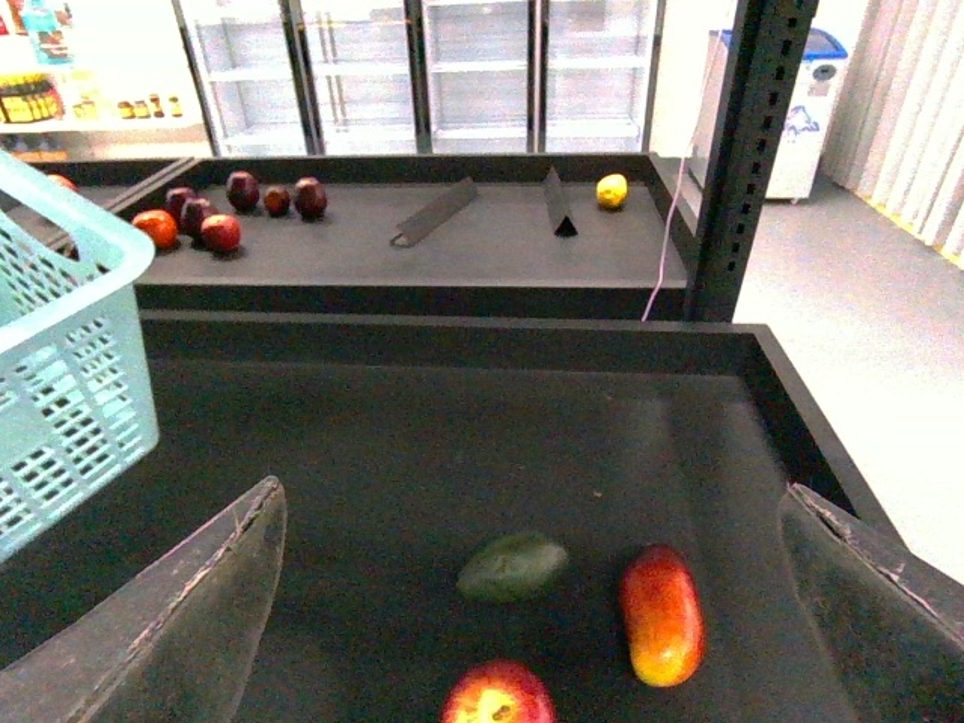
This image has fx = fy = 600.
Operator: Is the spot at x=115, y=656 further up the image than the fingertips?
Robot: No
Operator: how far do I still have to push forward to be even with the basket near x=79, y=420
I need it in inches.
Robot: 9.4 in
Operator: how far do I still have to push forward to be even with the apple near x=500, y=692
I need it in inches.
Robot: 6.4 in
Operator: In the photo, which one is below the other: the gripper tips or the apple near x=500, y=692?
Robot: The apple near x=500, y=692
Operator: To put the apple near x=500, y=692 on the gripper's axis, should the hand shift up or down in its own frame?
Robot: Down
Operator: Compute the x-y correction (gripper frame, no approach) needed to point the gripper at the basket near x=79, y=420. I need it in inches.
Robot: Left: 10.6 in, down: 6.0 in
